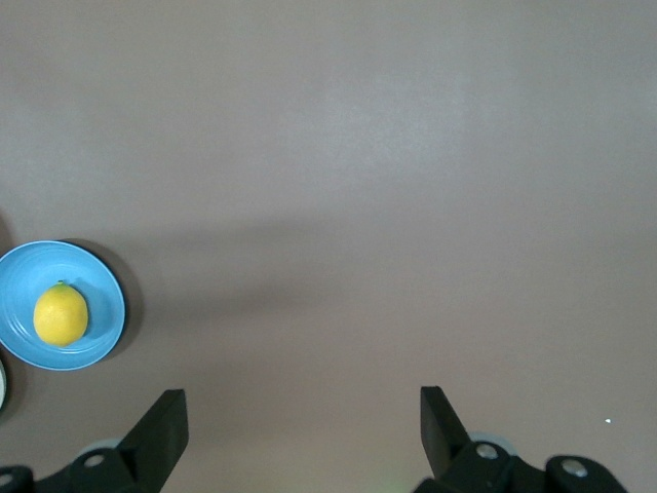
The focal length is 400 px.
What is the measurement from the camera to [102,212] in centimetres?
57.6

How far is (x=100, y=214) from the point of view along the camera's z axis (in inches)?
22.70

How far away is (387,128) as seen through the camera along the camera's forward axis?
56.7 centimetres

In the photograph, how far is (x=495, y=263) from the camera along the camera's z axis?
607 millimetres

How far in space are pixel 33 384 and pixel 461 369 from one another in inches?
26.73

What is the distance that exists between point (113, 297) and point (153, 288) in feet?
0.186

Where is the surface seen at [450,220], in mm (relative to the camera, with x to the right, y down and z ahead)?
(178, -42, 593)

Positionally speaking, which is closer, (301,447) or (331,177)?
(331,177)

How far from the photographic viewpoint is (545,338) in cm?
63.1

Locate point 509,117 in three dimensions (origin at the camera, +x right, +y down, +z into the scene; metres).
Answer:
(0.257, -0.188, 0.569)

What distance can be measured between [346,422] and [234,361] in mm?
208

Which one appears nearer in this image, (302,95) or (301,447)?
(302,95)

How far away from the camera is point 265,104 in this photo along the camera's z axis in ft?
1.826

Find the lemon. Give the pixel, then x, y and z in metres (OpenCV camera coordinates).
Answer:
[60, 314], at (-0.372, 0.091, 0.540)

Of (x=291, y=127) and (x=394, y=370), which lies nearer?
(x=291, y=127)

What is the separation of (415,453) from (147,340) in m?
0.473

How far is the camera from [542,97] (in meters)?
0.565

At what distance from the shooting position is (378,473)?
2.185 feet
